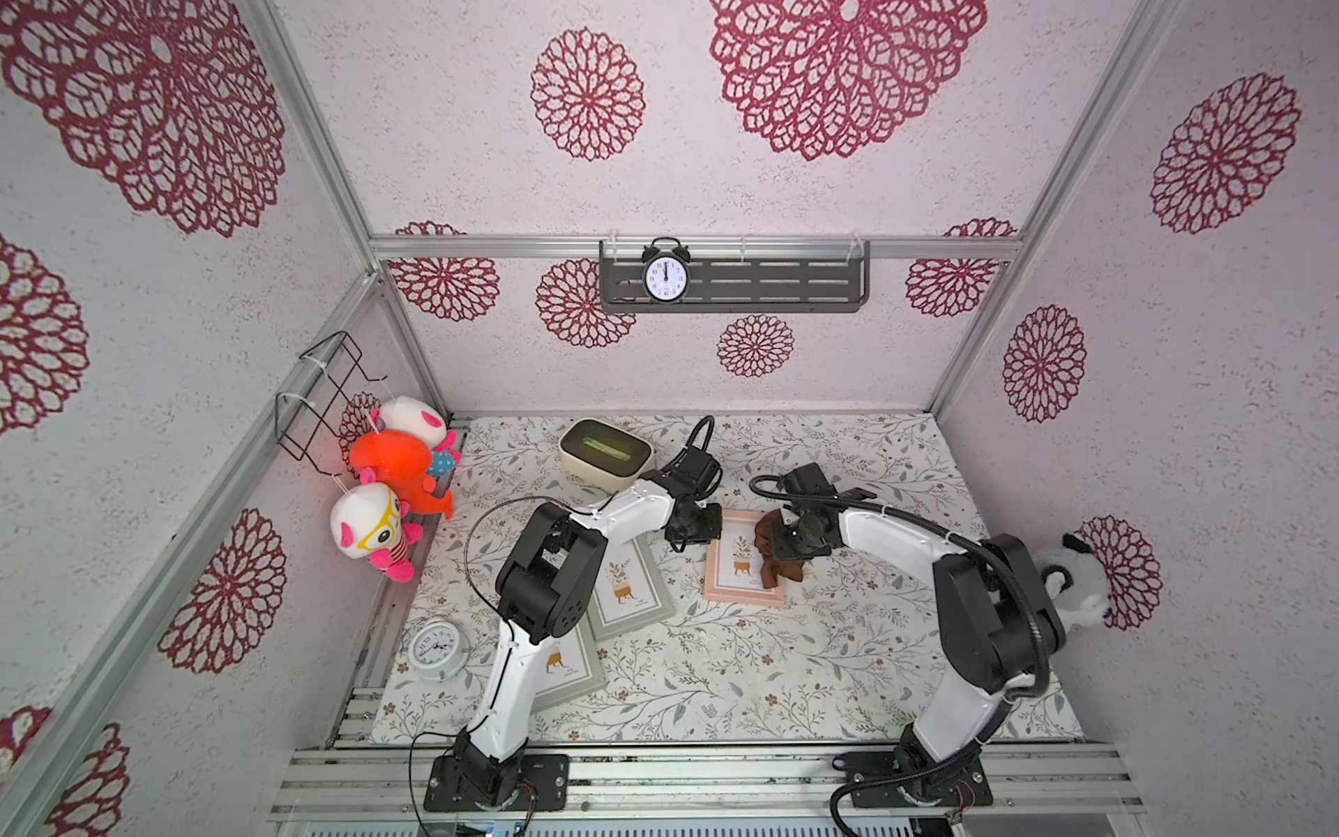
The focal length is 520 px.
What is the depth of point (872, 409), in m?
1.279
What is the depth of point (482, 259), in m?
0.986
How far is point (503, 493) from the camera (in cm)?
110.2
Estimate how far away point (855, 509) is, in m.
0.666
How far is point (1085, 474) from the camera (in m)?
0.846
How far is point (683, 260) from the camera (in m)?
0.908
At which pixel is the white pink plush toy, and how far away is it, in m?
(412, 416), 0.958 m
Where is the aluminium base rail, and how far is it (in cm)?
(1067, 781), 77.1 cm
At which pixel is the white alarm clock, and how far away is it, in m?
(439, 649), 0.846 m
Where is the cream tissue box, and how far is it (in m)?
(593, 455), 1.079 m
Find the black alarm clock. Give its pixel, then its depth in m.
(666, 261), 0.906 m
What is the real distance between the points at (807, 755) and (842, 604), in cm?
26.1
